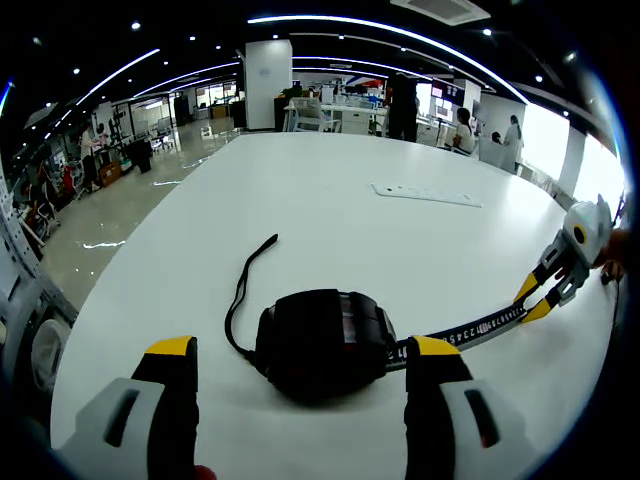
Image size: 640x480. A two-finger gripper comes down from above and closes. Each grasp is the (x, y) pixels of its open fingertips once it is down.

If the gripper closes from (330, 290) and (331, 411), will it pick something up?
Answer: Yes

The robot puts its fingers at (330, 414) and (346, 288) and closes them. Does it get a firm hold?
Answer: Yes

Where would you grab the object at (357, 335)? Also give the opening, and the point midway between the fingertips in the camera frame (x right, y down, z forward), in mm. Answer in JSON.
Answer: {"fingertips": [[276, 298], [366, 392]], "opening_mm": 84, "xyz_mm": [4, 59, 115]}

